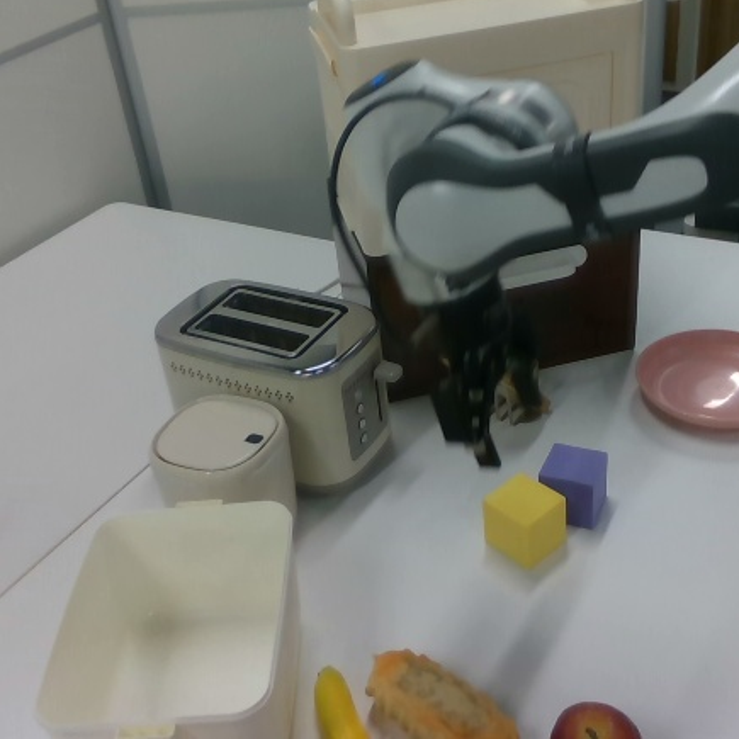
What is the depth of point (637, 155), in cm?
62.7
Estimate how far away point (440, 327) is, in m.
0.867
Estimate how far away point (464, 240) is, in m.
0.689
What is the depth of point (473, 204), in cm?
67.7
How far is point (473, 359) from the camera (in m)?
0.885
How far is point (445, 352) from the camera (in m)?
0.882
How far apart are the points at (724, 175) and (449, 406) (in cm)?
34.1
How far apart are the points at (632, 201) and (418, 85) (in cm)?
21.3
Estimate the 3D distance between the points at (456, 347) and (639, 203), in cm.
26.9
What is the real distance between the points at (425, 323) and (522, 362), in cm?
11.3
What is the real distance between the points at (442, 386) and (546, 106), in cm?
24.7
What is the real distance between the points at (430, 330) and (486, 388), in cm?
7.0
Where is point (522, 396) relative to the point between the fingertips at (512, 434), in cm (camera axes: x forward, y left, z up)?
2.8, -1.2, 3.3
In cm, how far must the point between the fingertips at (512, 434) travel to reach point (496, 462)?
4.9
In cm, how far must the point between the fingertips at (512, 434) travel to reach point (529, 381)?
5.2
